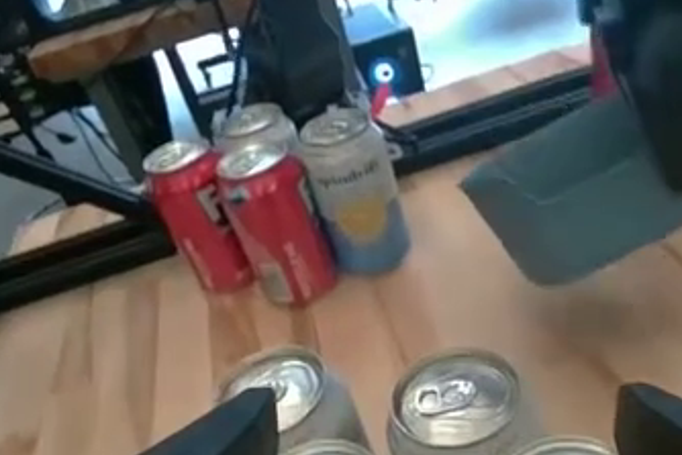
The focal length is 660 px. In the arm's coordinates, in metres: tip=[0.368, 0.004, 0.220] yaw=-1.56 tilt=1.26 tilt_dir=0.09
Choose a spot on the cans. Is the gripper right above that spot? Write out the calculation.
Cans: at (446, 453)
Where the gripper would land: below the picture
Error right in the picture ≈ -0.022 m
Error up in the picture ≈ 0.083 m
Picture right, in the arm's axes = (cos(yaw), sin(yaw)) = (cos(-1.56), sin(-1.56)) = (0.011, -1.000)
Picture up, in the arm's axes = (-sin(yaw), cos(yaw)) = (1.000, 0.011)
Move = error right × picture right + error up × picture up = -0.022 × (0.011, -1.000) + 0.083 × (1.000, 0.011) = (0.083, 0.023) m
New position = tip + move = (0.368, 0.004) + (0.083, 0.023) = (0.451, 0.027) m
Distance to move = √(0.083² + 0.023²) = 0.086 m
Lined up (within 0.02 m)? 0.086 ≥ 0.02, so no
